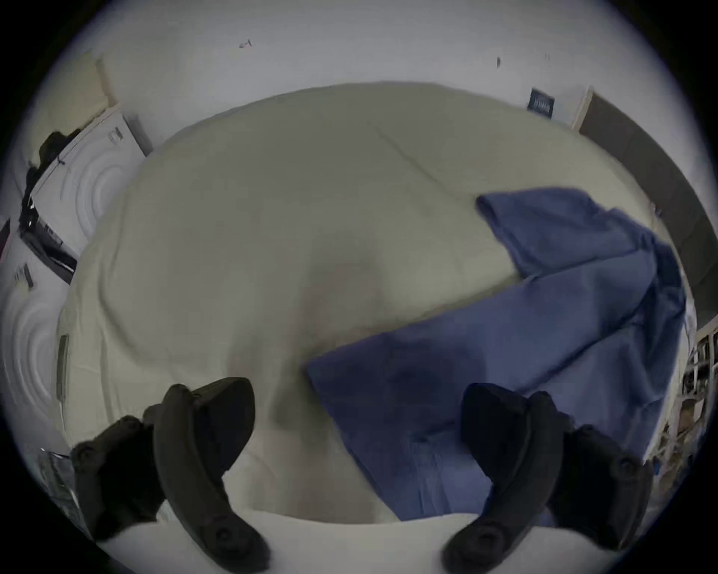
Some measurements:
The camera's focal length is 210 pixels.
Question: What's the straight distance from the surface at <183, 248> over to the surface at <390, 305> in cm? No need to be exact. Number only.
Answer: 20

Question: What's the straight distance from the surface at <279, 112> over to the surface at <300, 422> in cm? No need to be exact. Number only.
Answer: 55

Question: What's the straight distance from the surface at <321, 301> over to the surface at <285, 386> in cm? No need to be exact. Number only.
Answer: 5

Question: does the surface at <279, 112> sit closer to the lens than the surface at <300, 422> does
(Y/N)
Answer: N.

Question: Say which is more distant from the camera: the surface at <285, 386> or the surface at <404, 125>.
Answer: surface at <404, 125>

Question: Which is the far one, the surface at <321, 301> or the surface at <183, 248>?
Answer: surface at <183, 248>

